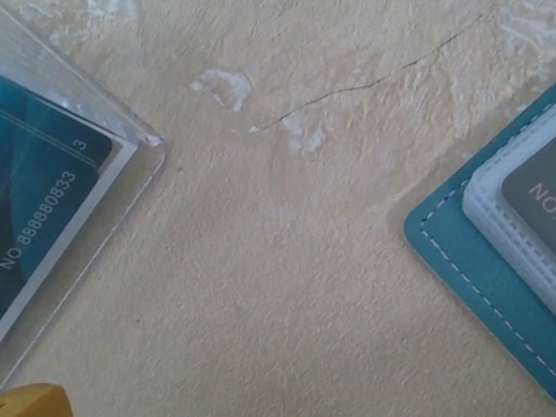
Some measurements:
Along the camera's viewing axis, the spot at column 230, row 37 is 4.8 inches out.
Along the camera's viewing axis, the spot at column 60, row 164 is 4.5 inches out.
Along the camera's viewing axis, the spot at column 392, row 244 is 4.2 inches out.
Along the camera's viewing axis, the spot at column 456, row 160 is 4.1 inches out.
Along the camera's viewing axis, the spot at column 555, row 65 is 3.9 inches out.
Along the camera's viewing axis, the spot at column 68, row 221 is 4.8 inches out.
